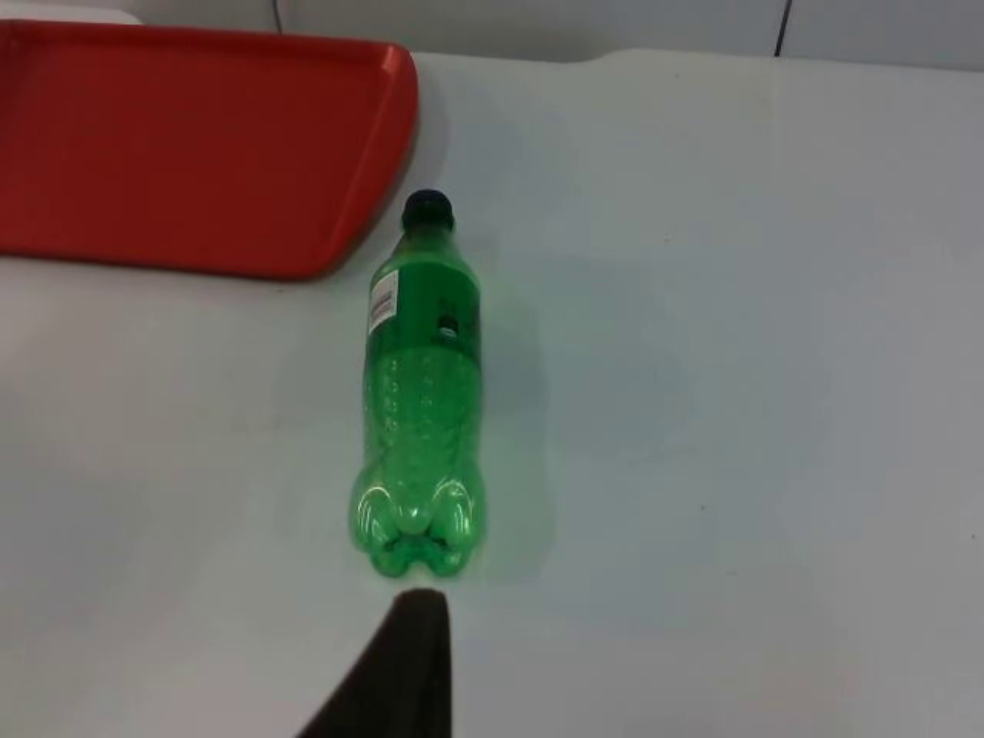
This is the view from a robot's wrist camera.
Question: If the red tray seen at x=223, y=152 were pushed sideways toward the image's middle, would it go right or left?
Answer: right

Question: With y growing downward, would a filter keeping objects whose y is greater than the y of the black cap seen at x=428, y=208 keep the bottle seen at x=418, y=495?
Answer: yes

